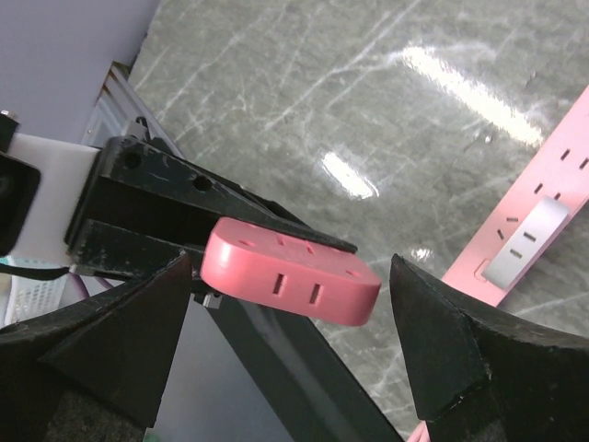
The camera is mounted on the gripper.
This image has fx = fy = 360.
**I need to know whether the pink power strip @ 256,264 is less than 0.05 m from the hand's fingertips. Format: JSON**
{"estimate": true}

